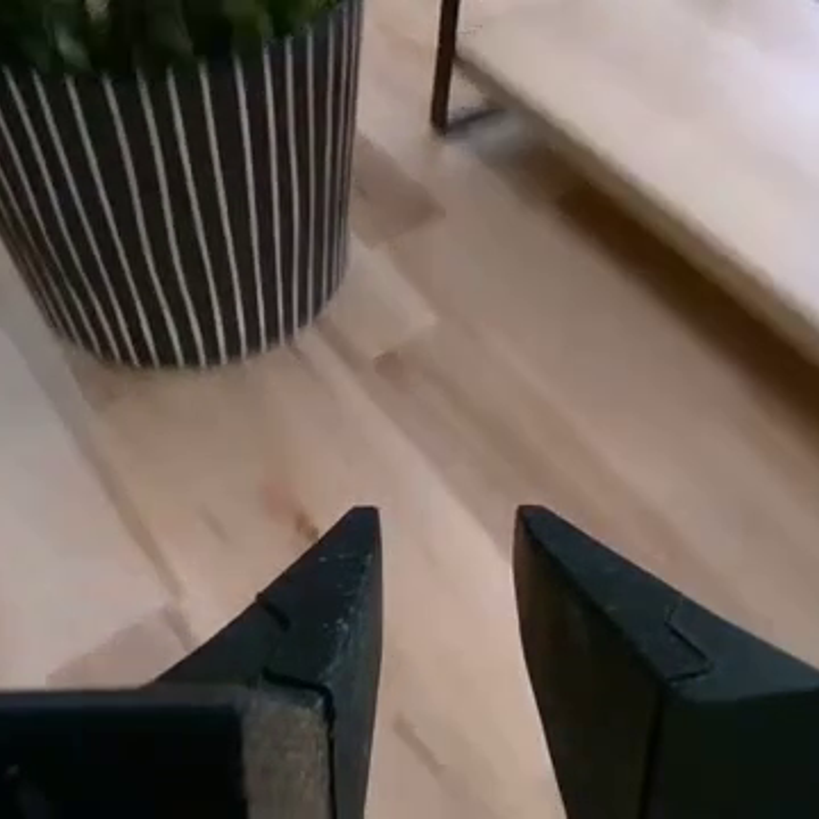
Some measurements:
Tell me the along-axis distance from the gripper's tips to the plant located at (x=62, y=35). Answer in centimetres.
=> 9.0cm
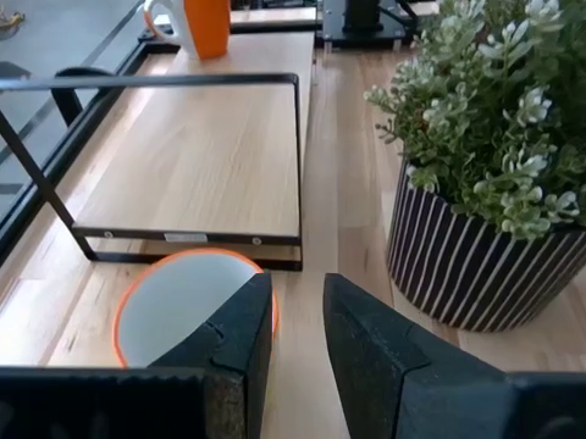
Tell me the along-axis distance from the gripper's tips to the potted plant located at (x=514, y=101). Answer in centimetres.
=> 10.2cm
